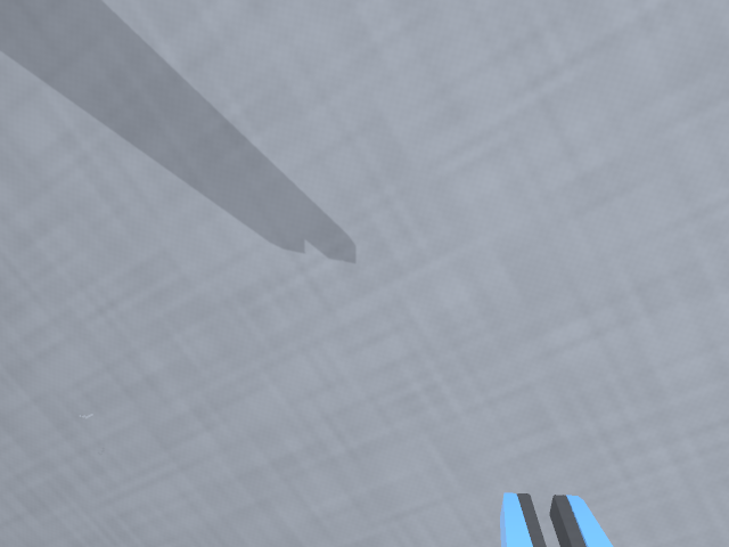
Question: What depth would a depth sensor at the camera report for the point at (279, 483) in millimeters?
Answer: 132 mm.

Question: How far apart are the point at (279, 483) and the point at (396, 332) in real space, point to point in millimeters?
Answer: 48 mm.

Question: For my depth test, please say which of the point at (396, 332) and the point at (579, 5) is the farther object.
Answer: The point at (396, 332).

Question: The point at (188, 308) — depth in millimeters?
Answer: 119 mm.

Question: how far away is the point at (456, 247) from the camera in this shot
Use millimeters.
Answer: 105 mm.

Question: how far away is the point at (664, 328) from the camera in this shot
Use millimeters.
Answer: 105 mm.

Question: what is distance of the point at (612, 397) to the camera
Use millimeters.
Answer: 112 mm.

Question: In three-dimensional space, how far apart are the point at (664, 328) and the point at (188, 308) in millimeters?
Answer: 89 mm.

